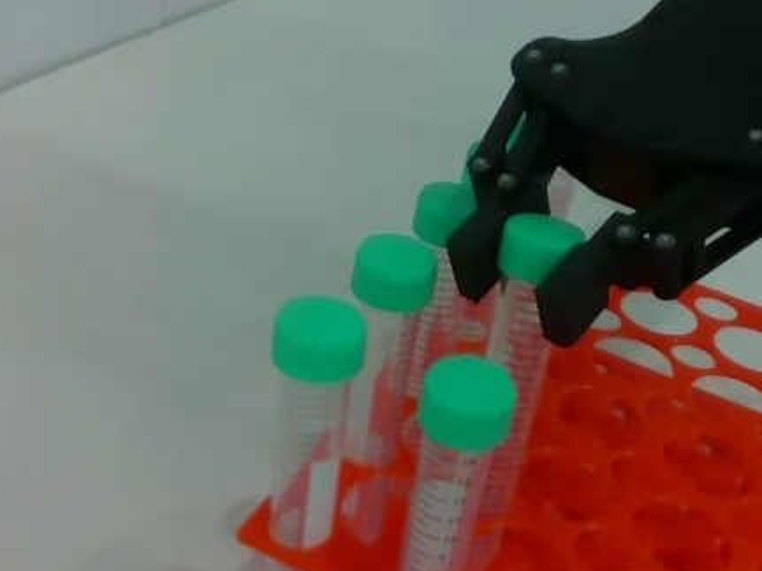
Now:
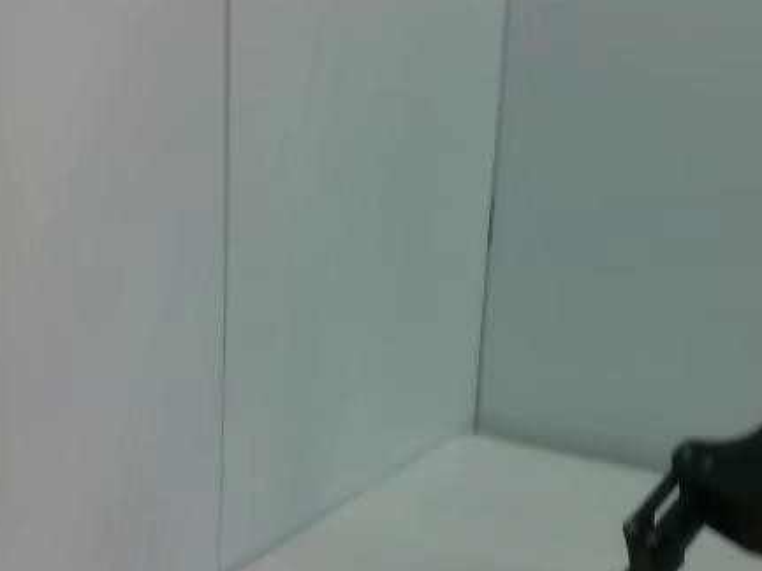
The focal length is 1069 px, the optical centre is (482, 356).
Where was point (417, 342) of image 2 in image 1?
out of view
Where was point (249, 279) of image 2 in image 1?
out of view
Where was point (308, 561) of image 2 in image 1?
[255, 29]
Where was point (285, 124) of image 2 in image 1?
out of view
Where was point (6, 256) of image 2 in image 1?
out of view
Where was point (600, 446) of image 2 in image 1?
out of view
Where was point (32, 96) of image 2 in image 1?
out of view
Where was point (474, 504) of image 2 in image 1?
out of view
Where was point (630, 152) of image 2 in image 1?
out of view
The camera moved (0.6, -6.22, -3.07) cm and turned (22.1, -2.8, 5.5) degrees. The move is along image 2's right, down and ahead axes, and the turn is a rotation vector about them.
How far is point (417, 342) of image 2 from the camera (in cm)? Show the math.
Same point in image 1: out of view, so can't triangulate
Depth by eye: about 89.6 cm
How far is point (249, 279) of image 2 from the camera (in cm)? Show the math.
Same point in image 1: out of view, so can't triangulate
Depth by eye: about 66.4 cm
